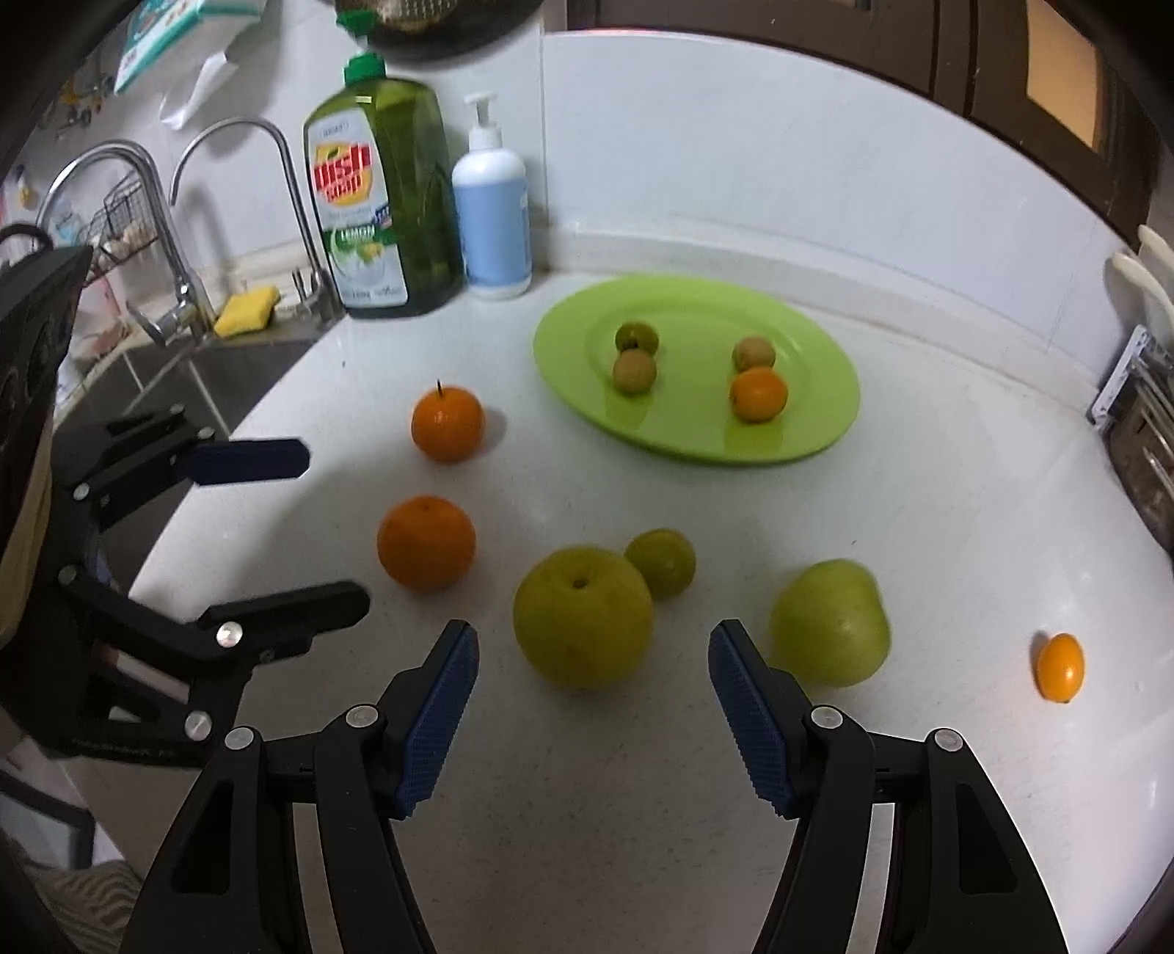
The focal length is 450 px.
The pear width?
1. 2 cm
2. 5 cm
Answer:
2
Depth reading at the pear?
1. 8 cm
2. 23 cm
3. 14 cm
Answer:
3
